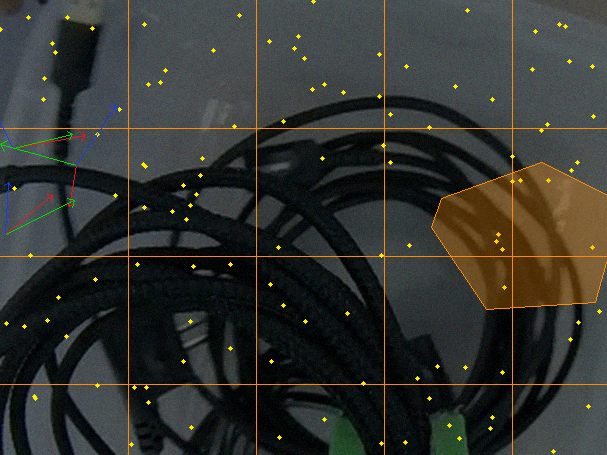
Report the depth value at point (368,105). I'd say 0.272 metres.
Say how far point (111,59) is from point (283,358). About 0.129 metres, straight-line.
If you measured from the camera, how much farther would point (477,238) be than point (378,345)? Roughly 0.120 metres farther from the camera.
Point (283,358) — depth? I'd say 0.272 metres.
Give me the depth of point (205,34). 0.242 metres from the camera.
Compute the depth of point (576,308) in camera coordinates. About 0.261 metres from the camera.
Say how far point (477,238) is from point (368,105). They're about 0.066 metres apart.
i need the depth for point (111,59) It's roughly 0.227 metres from the lens.
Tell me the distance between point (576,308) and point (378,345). My estimate is 0.151 metres.
